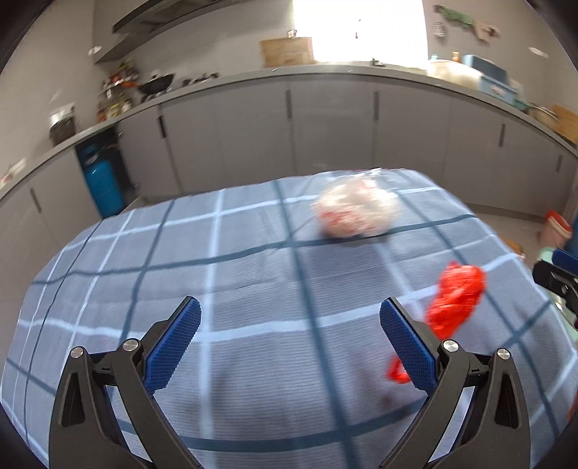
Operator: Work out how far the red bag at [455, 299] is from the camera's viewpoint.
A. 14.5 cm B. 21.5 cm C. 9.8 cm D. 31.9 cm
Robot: A
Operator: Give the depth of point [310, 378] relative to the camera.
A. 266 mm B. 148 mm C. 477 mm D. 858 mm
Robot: B
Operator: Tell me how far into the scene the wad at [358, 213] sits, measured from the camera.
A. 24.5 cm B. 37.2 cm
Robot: A
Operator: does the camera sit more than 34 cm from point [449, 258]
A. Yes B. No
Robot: B
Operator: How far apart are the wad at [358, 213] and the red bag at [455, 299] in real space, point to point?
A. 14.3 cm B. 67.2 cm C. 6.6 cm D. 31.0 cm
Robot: A
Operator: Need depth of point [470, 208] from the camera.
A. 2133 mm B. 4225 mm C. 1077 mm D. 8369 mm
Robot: C
